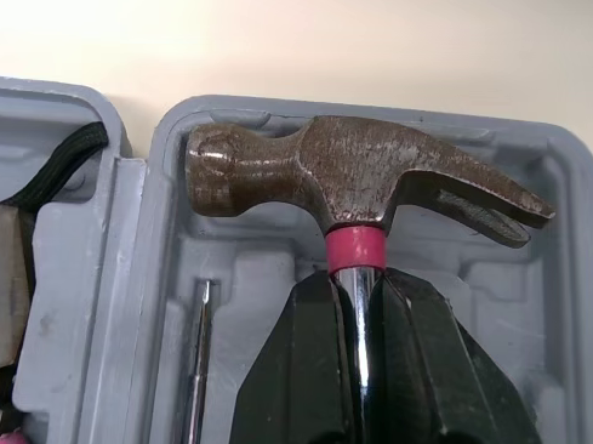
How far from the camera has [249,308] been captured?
11.7 centimetres

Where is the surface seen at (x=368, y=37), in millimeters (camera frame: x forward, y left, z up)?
(158, -24, 61)

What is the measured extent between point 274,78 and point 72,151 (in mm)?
65

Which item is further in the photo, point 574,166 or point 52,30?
point 52,30

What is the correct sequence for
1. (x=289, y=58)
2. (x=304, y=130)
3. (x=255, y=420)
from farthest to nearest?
(x=289, y=58) > (x=304, y=130) > (x=255, y=420)

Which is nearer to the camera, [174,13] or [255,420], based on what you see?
[255,420]

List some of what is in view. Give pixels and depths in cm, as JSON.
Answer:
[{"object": "slim steel rod", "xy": [195, 397], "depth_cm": 11.5}, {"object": "hammer", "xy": [351, 178], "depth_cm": 9.8}]

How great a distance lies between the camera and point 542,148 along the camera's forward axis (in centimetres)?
12.4

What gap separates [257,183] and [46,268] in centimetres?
5.9

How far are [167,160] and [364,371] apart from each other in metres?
0.073

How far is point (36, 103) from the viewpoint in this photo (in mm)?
130

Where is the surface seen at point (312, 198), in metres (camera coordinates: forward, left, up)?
(0.102, -0.003, 0.005)

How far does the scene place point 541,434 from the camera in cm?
10.9

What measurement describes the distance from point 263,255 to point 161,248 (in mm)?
25

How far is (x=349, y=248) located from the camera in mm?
95

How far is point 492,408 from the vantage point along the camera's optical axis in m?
0.059

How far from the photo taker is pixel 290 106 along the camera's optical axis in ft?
0.415

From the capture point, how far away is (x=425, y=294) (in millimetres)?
78
